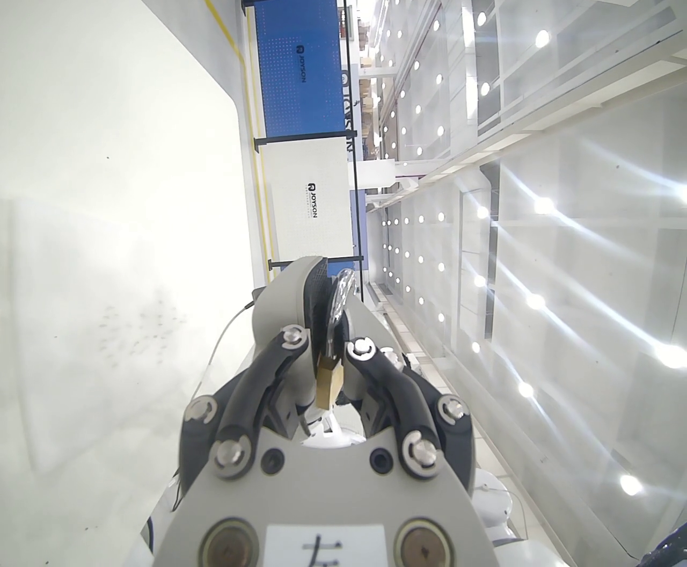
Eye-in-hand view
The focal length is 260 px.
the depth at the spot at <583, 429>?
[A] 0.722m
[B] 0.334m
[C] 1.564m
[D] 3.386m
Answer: D
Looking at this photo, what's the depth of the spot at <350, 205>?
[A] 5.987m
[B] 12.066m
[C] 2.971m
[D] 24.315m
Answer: C
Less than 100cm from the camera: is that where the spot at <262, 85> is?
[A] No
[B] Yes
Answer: A
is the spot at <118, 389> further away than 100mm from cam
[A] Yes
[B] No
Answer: A
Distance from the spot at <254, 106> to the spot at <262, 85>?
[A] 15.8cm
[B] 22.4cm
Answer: B
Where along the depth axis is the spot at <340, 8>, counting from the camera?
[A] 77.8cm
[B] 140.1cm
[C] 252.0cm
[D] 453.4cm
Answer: C
